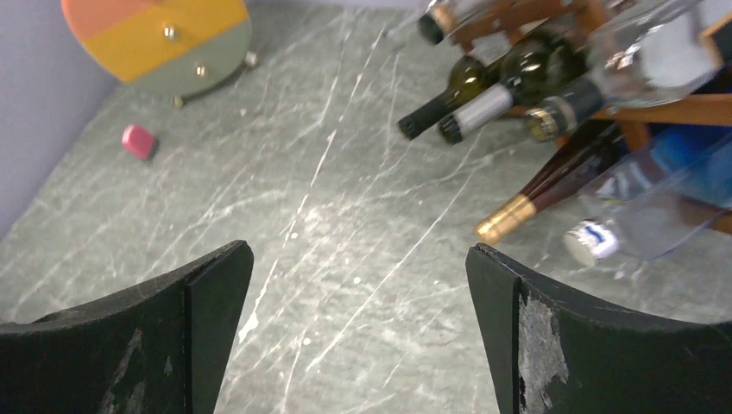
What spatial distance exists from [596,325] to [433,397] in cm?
38.3

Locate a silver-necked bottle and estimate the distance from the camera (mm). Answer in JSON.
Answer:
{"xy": [496, 102], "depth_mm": 352}

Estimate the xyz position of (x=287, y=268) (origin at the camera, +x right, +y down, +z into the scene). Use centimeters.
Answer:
(-11.3, 8.4, 49.7)

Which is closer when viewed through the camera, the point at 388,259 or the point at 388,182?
the point at 388,259

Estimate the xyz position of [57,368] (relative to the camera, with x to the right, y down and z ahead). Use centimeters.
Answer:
(-5.0, 2.6, 5.9)

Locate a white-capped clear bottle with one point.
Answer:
(634, 211)

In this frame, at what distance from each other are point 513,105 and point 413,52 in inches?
12.13

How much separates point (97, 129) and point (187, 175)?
25.4 cm

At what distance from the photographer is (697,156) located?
28.5 centimetres

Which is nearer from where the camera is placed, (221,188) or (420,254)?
(420,254)

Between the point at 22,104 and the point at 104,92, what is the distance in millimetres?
138

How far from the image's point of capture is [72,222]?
61.2cm

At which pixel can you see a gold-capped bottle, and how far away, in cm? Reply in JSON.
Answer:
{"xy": [531, 197], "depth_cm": 39.3}

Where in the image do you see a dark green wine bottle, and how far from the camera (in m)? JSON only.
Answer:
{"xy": [462, 84], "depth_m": 0.450}

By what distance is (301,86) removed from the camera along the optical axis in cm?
63.4

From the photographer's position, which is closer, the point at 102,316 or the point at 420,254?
the point at 102,316

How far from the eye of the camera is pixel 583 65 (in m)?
0.34

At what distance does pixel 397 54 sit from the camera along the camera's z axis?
620 millimetres

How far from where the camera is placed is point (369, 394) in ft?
1.36

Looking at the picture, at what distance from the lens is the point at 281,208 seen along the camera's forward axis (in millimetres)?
539

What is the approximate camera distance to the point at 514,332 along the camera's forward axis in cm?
10.1
